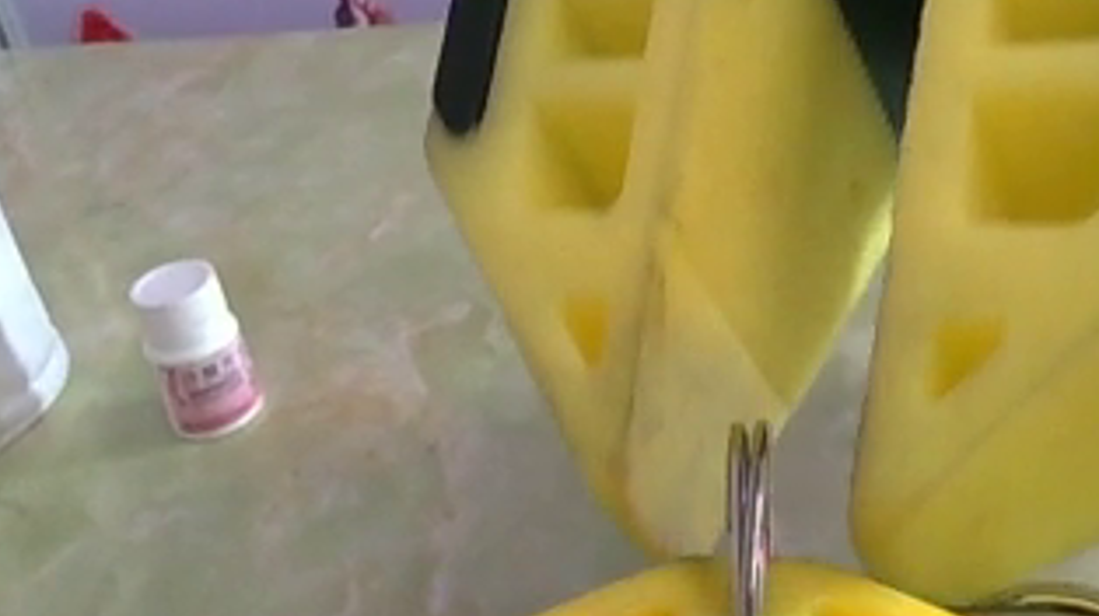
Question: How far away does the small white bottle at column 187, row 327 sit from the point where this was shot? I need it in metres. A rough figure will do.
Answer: From the lens, the small white bottle at column 187, row 327 is about 0.41 m away.

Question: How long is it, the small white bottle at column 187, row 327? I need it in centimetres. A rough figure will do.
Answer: Judging from the image, the small white bottle at column 187, row 327 is about 6 cm long.

